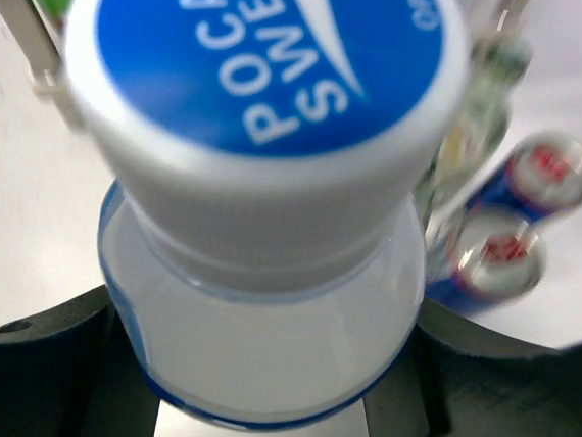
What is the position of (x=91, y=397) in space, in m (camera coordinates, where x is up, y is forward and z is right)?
(-0.034, 0.076, -0.038)

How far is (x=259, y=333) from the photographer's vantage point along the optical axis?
0.075m

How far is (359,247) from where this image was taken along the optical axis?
66mm

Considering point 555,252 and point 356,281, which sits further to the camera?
point 555,252

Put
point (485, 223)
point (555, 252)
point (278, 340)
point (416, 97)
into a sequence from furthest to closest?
point (555, 252), point (485, 223), point (278, 340), point (416, 97)

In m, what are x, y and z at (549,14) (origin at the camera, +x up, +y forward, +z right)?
(0.272, 0.529, 0.345)

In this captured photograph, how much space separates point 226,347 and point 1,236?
1.136ft

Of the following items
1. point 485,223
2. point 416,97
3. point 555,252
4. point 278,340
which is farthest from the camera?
point 555,252

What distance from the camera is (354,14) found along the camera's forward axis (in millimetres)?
57

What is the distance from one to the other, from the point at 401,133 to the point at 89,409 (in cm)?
7.5

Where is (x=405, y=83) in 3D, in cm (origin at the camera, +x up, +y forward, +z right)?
(1.8, 5.3, 1.5)

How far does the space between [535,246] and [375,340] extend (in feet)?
0.591

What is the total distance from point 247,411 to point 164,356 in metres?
0.020

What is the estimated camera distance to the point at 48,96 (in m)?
0.342

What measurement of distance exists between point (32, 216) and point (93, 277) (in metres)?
0.083

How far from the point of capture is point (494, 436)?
0.177ft

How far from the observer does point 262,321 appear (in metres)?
0.075

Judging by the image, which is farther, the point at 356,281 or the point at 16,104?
the point at 16,104

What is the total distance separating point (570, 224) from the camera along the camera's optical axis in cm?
38.4

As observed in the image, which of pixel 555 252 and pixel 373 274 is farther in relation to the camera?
pixel 555 252

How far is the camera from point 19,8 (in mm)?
280

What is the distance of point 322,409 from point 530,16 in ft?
2.031

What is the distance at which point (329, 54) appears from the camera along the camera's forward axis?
0.054 metres
